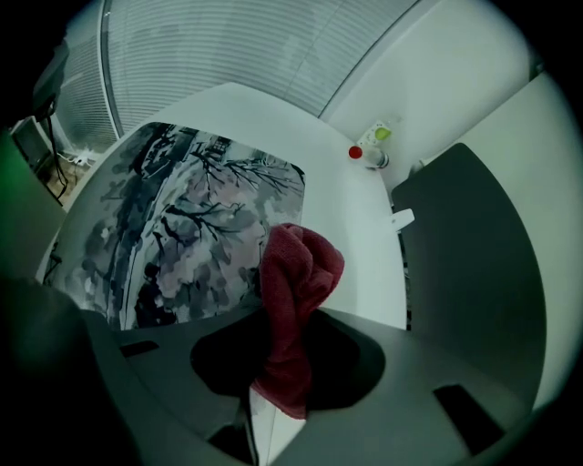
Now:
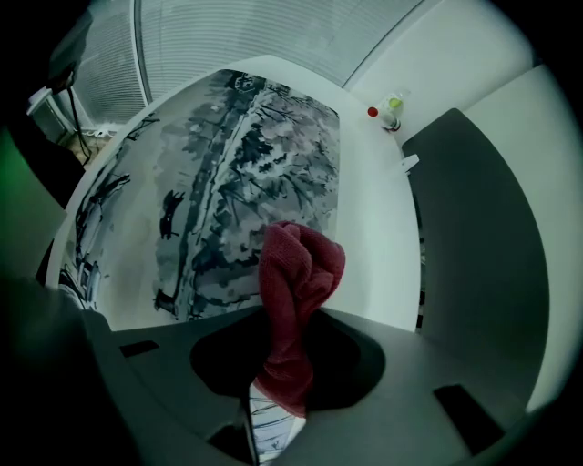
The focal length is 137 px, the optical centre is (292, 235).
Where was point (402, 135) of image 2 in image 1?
[391, 174]
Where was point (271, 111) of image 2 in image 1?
[180, 219]
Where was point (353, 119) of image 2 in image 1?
[329, 173]
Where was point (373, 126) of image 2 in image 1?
[356, 168]
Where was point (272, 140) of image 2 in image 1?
[175, 299]
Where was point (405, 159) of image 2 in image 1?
[396, 215]
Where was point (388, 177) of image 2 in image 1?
[373, 264]
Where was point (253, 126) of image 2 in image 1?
[148, 271]
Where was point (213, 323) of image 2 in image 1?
on the gripper
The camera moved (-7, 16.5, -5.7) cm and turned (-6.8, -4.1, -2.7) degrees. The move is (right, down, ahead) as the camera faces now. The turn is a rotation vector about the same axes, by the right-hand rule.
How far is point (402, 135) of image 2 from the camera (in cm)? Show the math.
Match in image 1: (391, 174)
Lens distortion: too large to triangulate
Depth ≈ 38.8 cm
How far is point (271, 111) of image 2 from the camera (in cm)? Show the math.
Match in image 1: (180, 219)
Lens distortion: too large to triangulate
Depth ≈ 17.7 cm
